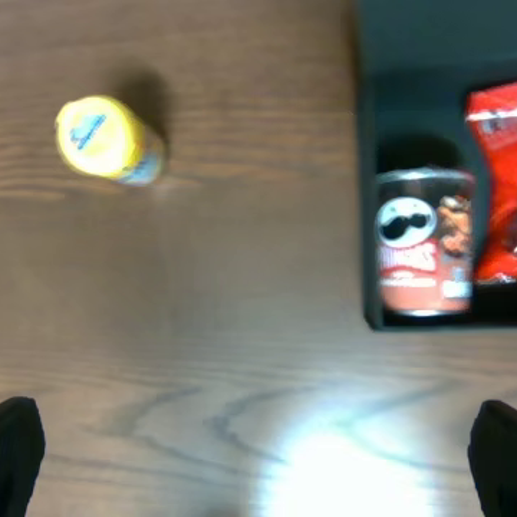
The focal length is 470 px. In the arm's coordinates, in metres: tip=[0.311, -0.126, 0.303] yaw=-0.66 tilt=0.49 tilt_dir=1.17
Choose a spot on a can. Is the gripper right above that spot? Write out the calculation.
Can: pixel (425, 194)
Where the gripper would land: (298, 305)
Gap right in the picture ≈ 0.091 m
Gap up in the picture ≈ 0.086 m
Picture right, in the arm's axes = (cos(yaw), sin(yaw)) = (cos(-0.66), sin(-0.66)) = (0.790, -0.613)
Picture up, in the arm's axes = (-sin(yaw), cos(yaw)) = (0.613, 0.790)
Move = gap right × picture right + gap up × picture up = 0.091 × (0.790, -0.613) + 0.086 × (0.613, 0.790) = (0.125, 0.012) m
Goal = tip + move = (0.311, -0.126) + (0.125, 0.012) = (0.436, -0.114) m
Distance to move = √(0.125² + 0.012²) = 0.126 m
Lined up (within 0.02 m)? 0.126 ≥ 0.02, so no
